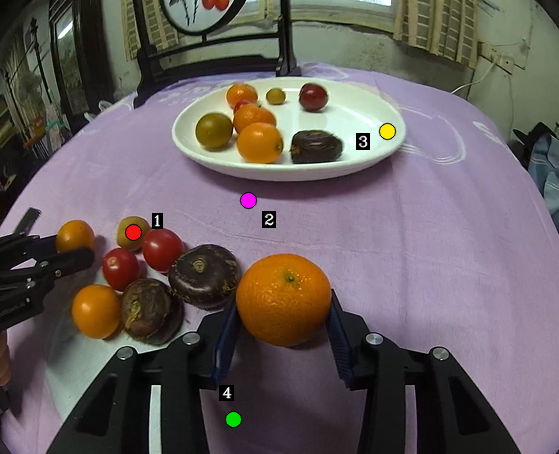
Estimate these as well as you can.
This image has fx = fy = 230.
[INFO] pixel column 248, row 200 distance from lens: 18 centimetres
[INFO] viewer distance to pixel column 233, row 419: 9 centimetres
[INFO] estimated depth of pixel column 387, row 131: 21 centimetres
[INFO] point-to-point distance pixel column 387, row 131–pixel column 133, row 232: 25 centimetres
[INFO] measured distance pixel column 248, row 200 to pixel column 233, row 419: 15 centimetres
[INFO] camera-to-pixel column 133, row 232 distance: 14 centimetres
